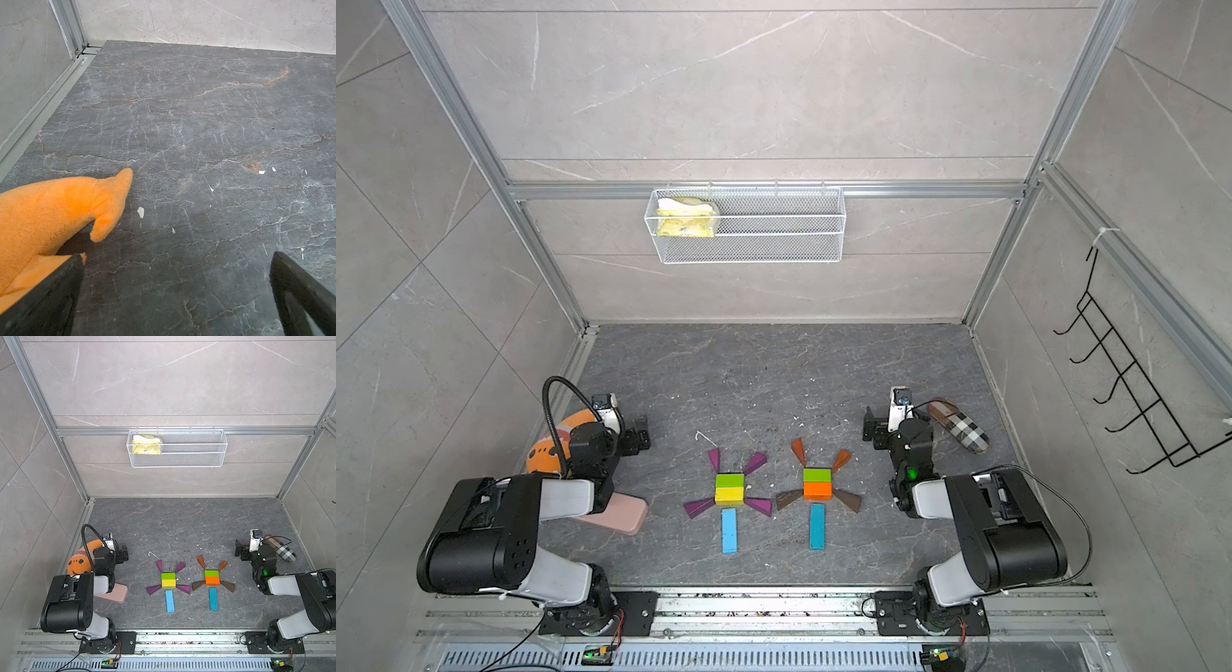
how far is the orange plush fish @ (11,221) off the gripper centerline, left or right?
left by 10.2 cm
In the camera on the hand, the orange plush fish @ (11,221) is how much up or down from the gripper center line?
up by 0.5 cm
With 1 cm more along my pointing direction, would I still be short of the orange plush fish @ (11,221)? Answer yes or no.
yes
